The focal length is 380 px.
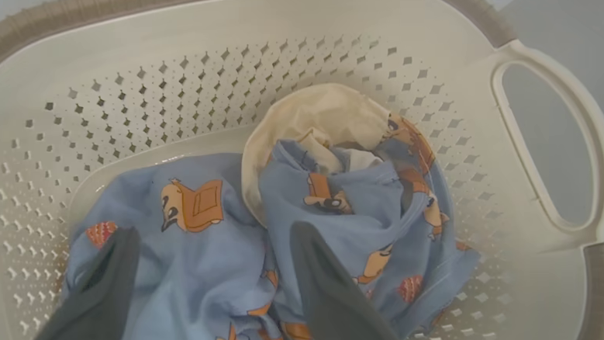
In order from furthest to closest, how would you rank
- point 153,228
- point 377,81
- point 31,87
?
point 377,81
point 153,228
point 31,87

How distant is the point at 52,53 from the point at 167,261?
0.351 ft

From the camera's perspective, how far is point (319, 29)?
0.214m

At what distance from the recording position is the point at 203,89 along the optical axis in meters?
0.211

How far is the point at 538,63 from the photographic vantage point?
0.210 meters

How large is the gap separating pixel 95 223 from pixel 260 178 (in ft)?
0.326

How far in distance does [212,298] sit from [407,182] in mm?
129

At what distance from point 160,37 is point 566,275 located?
0.768 ft

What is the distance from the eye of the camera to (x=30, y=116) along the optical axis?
153 mm

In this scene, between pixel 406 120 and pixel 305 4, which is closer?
pixel 305 4

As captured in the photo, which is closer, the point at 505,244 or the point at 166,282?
the point at 166,282

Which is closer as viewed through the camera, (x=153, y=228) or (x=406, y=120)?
(x=153, y=228)

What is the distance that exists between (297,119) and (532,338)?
0.558ft

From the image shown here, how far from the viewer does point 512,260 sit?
237 millimetres

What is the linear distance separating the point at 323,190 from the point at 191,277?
88 mm

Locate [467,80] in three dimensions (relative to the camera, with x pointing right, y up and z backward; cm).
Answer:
(9.2, 5.0, -23.5)

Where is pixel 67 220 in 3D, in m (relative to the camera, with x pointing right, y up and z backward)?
(-0.139, -0.031, -0.207)

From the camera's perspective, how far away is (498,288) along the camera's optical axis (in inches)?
9.51

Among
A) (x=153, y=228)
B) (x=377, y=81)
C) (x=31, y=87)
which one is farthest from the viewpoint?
(x=377, y=81)

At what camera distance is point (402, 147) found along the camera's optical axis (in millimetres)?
251

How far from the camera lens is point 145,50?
0.170m

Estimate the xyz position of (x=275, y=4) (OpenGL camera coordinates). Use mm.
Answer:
(-13, 82, -190)

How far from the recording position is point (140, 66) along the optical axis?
0.176 meters
